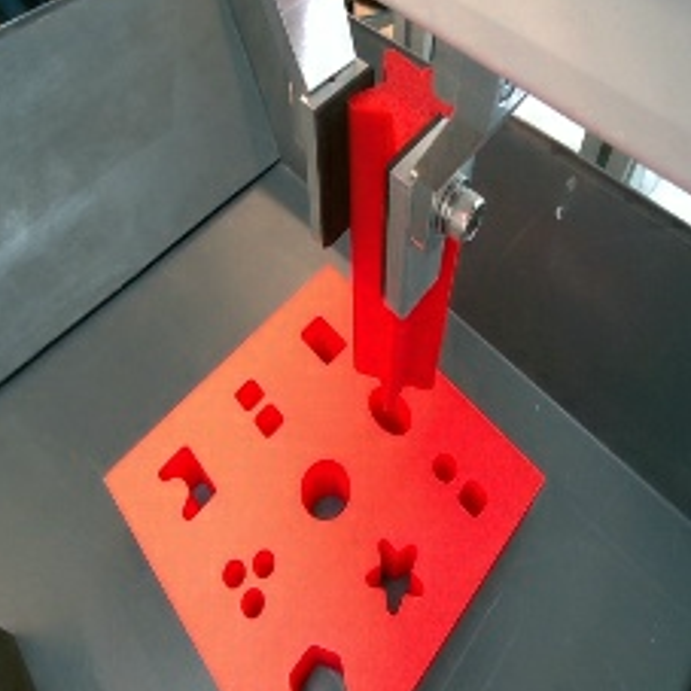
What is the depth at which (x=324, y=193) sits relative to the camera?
0.141 meters

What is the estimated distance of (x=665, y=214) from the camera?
294 mm

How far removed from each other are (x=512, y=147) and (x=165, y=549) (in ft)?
1.075

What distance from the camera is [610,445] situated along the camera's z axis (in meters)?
0.401

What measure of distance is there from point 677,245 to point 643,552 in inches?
7.22

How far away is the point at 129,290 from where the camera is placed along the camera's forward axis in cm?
49.7

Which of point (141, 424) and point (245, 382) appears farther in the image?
point (141, 424)

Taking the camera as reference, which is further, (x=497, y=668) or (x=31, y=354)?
(x=31, y=354)

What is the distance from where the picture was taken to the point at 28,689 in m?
0.323

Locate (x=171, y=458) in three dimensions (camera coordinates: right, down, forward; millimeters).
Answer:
(-130, 64, 356)

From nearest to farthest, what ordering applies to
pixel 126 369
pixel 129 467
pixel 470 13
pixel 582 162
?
pixel 470 13
pixel 582 162
pixel 129 467
pixel 126 369

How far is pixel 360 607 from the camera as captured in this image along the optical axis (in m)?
0.304

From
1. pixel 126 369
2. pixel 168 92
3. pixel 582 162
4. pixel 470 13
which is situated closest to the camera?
pixel 470 13

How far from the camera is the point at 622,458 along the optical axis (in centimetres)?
39.8

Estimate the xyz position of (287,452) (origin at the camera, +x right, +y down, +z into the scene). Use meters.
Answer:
(-0.043, 0.060, 0.355)

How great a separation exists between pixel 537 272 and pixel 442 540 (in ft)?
0.588

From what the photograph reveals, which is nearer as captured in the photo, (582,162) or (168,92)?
(582,162)

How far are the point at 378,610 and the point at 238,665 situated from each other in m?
0.090

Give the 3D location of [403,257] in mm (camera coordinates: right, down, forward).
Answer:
(16, -18, 129)

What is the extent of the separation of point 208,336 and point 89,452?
129 mm

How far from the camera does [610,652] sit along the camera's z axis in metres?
0.333

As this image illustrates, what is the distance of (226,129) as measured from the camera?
1.774 feet

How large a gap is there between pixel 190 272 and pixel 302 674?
0.324 metres
